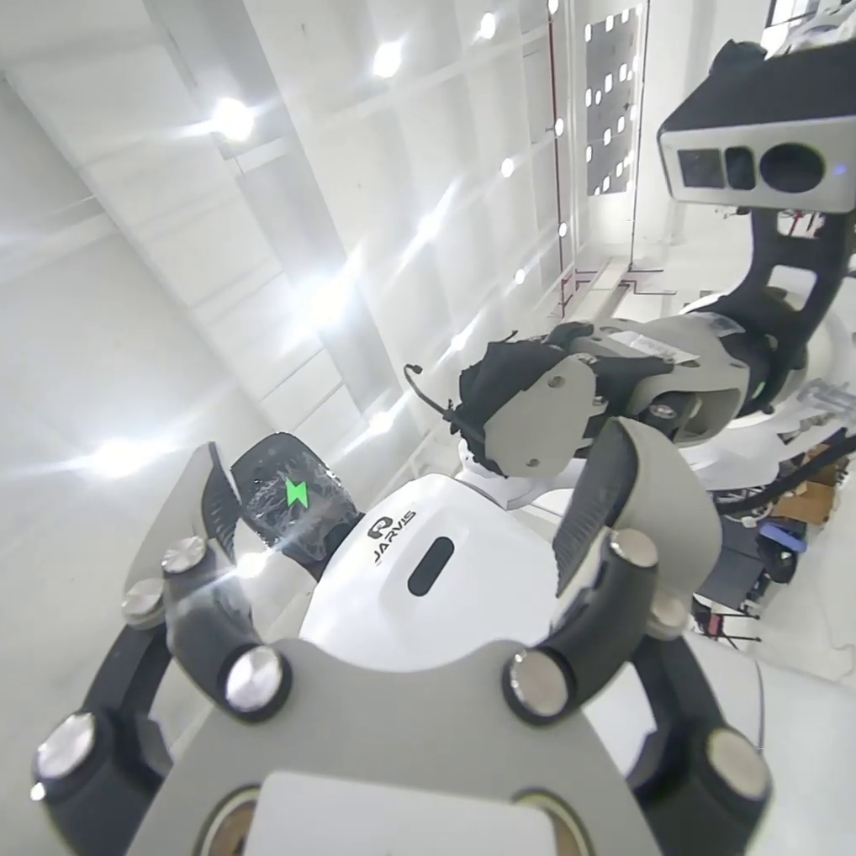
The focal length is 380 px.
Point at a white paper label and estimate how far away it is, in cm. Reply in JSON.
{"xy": [319, 831], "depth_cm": 4.4}
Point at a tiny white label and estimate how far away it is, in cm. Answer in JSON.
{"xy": [633, 340], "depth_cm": 17.7}
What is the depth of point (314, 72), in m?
4.123
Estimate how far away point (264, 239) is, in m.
4.250
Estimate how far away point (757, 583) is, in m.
4.157
